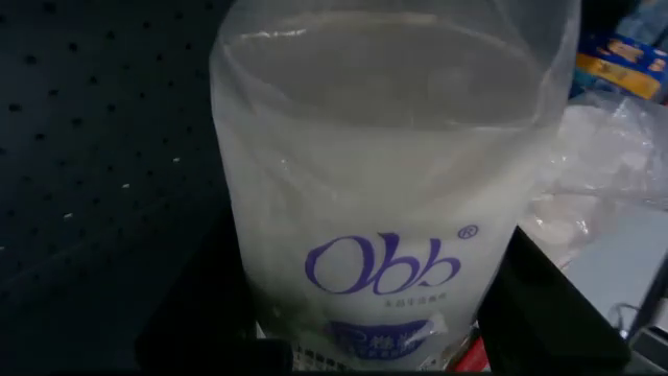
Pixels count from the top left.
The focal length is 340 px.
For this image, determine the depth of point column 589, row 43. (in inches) ~23.3 inches.
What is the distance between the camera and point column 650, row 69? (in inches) ~21.5 inches.
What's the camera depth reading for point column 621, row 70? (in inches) ~21.2 inches.
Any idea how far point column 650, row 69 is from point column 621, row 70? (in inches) ~2.1 inches.
